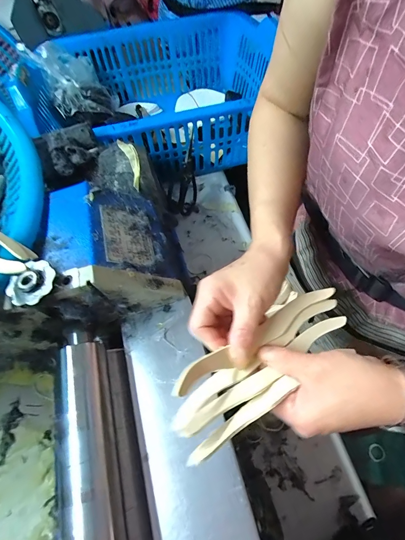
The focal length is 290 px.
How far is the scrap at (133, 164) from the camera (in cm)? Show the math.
Edge pixels: (118, 140), (138, 191)
Real span ~ 8.2 cm
Span in the image = sqrt((138 - 118)**2 + (191 - 140)**2) = 55 px
Distance from the camera = focal length * real span / span in the image = 290 * 8.2 / 55 = 43.2 cm
